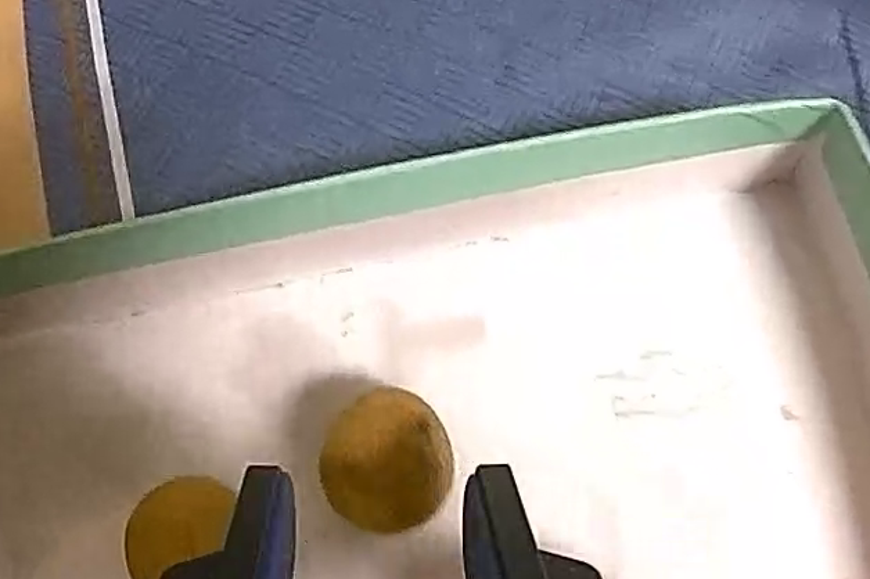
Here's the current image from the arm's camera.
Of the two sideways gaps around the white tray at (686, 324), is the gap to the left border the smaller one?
no
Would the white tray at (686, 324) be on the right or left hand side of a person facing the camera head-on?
left
